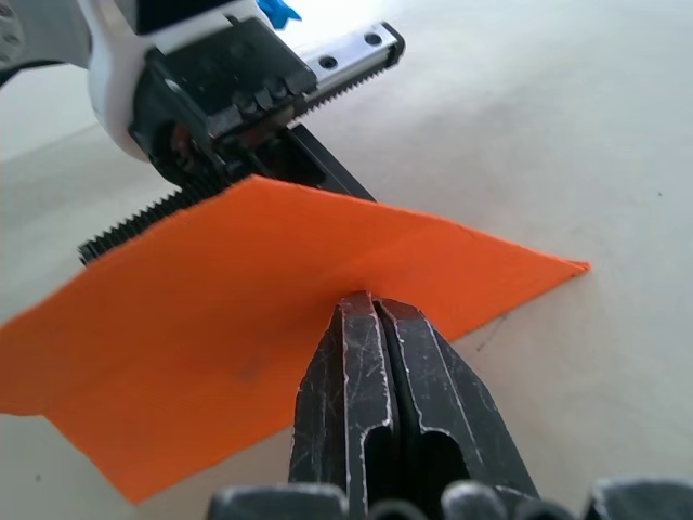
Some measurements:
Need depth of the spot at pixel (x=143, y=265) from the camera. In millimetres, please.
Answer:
I'd estimate 80 millimetres.
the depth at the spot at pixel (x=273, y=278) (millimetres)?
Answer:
It's roughly 91 millimetres from the lens.
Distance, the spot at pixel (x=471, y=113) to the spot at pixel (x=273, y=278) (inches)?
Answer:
I get 5.6 inches.
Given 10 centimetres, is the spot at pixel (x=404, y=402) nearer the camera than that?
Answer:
Yes
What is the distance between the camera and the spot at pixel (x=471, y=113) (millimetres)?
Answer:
Around 193 millimetres.
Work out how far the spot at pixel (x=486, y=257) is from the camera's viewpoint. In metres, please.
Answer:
0.108 metres or so.
